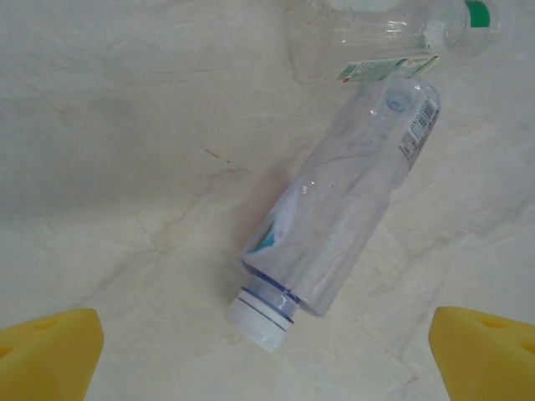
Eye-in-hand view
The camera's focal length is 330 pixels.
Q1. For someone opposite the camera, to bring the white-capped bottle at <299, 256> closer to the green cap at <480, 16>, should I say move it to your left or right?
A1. left

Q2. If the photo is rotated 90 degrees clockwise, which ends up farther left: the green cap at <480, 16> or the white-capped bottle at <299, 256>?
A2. the white-capped bottle

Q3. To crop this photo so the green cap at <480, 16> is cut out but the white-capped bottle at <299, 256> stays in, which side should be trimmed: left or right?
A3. right

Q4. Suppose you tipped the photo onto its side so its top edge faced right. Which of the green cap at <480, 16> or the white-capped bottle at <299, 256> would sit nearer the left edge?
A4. the white-capped bottle

